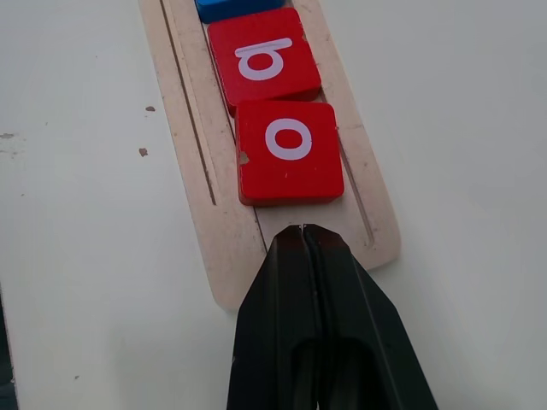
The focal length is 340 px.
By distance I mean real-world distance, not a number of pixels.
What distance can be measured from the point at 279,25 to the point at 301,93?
0.091ft

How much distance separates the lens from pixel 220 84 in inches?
4.96

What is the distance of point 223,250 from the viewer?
0.118 metres

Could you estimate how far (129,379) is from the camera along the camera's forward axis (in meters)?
0.114

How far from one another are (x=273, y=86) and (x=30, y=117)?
0.091 meters

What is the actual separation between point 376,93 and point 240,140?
0.062 meters

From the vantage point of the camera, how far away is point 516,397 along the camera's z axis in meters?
0.122

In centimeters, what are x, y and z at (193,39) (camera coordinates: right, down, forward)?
(-2.7, -6.1, 12.9)

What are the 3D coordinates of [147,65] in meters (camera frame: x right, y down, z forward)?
(-0.045, -0.052, 0.132)

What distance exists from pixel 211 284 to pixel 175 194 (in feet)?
0.113

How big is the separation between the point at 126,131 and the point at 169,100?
2.0 centimetres

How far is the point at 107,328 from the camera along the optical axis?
0.381 ft

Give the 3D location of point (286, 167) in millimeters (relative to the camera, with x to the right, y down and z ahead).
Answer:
(7, -11, 113)

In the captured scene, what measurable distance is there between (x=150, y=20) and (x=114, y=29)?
0.016 metres

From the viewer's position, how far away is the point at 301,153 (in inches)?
4.51

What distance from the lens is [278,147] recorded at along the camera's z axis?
0.376 ft

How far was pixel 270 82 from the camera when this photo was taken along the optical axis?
0.398 feet

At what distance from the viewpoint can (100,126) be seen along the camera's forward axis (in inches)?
5.02
